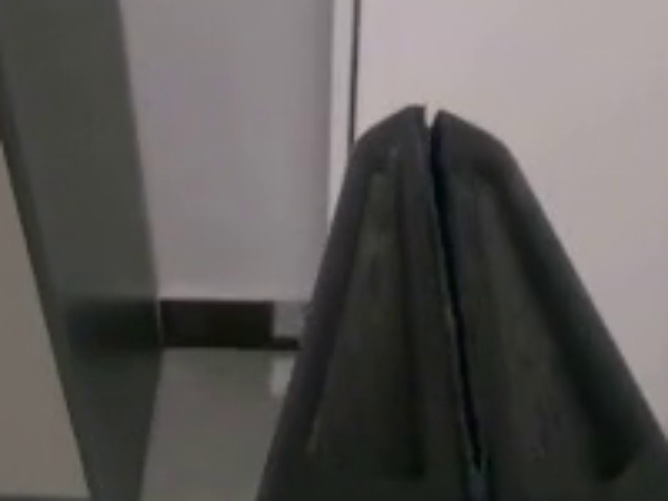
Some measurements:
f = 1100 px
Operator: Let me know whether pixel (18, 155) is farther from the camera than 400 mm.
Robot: yep
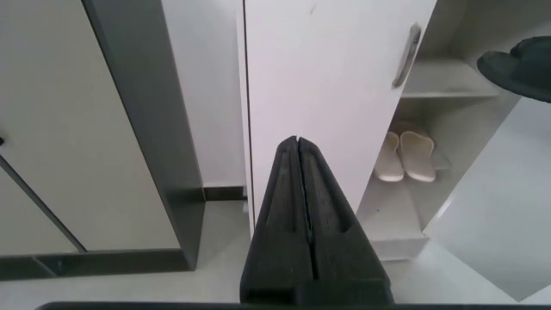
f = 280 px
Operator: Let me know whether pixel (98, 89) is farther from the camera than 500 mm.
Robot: nope
